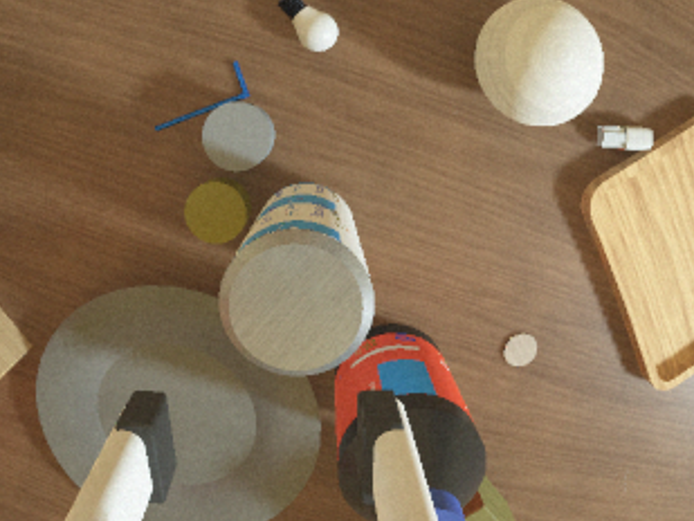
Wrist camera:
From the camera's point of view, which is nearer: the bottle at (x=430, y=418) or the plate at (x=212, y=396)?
The bottle.

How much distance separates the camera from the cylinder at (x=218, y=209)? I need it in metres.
0.295 m.

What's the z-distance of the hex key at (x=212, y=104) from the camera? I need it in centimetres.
30.0 cm.

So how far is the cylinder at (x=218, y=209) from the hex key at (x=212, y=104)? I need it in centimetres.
5.9 cm.

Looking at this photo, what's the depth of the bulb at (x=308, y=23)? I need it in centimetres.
27.5 cm.

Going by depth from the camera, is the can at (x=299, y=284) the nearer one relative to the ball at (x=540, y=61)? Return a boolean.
True

